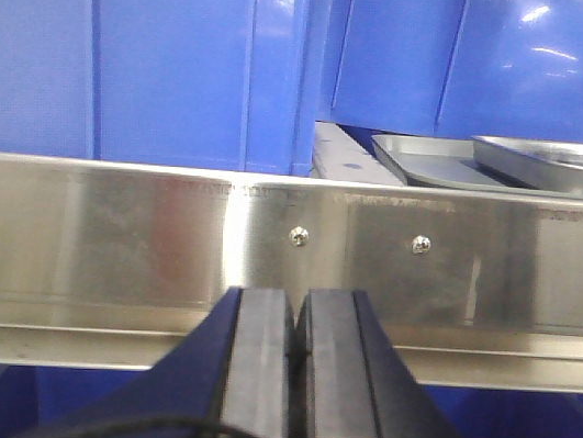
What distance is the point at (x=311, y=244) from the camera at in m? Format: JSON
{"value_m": 0.248}
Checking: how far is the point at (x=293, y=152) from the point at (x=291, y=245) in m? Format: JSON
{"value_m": 0.057}
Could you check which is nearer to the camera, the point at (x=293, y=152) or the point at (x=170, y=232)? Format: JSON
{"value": "point at (x=170, y=232)"}
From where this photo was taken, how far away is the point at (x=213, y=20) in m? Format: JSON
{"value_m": 0.256}
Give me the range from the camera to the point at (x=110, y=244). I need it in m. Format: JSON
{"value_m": 0.240}
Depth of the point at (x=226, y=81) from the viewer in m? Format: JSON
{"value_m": 0.266}
